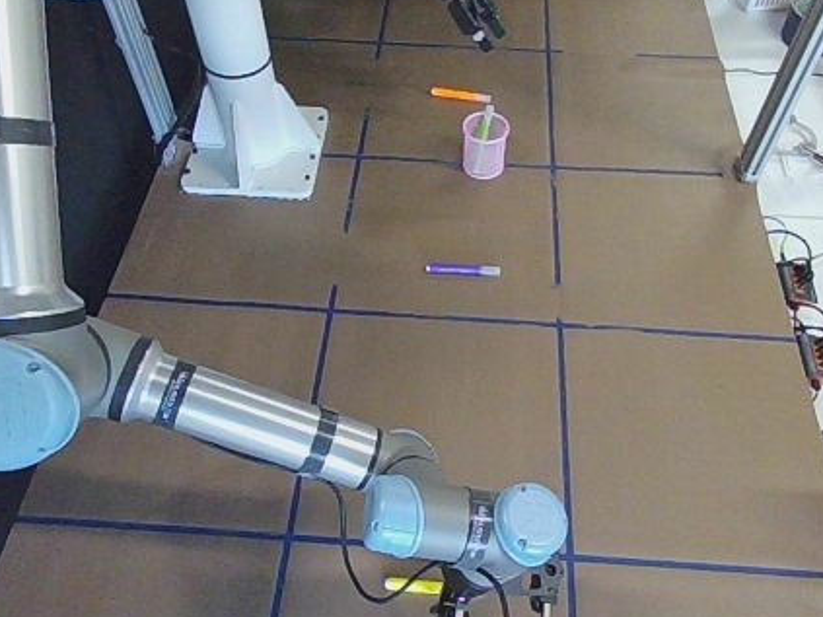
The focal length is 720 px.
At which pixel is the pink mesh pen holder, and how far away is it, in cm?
(483, 146), 141.1 cm
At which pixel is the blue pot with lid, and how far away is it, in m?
(794, 14), 1.863 m
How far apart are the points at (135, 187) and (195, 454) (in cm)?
73.9
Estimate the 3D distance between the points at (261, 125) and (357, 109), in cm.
28.1
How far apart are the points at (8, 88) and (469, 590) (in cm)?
66.6
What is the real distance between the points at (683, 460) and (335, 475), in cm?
57.4
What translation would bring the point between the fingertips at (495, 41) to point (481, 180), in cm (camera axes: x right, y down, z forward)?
-1.4, 22.3, 13.3
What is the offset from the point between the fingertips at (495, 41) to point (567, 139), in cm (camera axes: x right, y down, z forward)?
17.2, 12.1, 20.7
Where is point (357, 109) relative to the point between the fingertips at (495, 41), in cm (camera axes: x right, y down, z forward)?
-27.7, 4.1, 26.2
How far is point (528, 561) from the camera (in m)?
0.700
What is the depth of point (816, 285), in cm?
138.0
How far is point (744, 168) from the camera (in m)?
1.425
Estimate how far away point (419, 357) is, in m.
1.202
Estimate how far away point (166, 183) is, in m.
1.438
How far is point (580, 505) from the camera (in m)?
1.050
